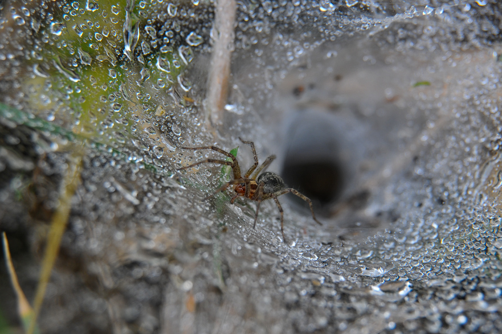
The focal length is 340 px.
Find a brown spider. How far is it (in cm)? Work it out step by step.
Location: (256, 183)
Edge pixels: (184, 147), (322, 224)
Apparent size = sqrt((322 - 184)**2 + (224 - 147)**2) = 158 px
Real size ~ 3.0 cm
Depth = focal length * real size / apparent size = 340 * 3.0 / 158 = 6.5 cm
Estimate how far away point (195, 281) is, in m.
0.044
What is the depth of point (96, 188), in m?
0.047
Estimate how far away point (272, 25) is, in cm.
6.0
